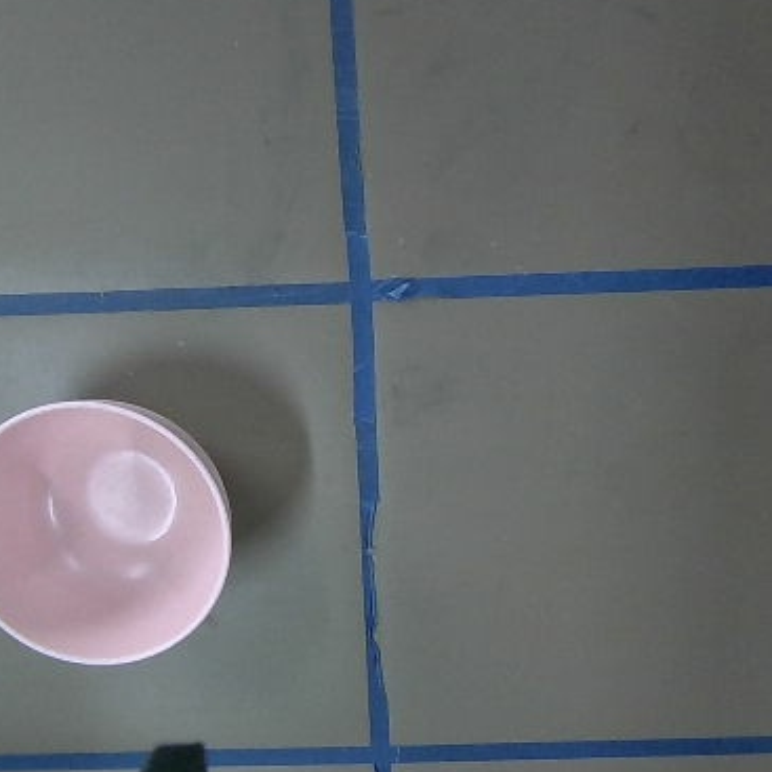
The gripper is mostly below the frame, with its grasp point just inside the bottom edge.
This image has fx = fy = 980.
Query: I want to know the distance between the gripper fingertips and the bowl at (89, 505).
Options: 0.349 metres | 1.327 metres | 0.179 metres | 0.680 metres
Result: 0.349 metres
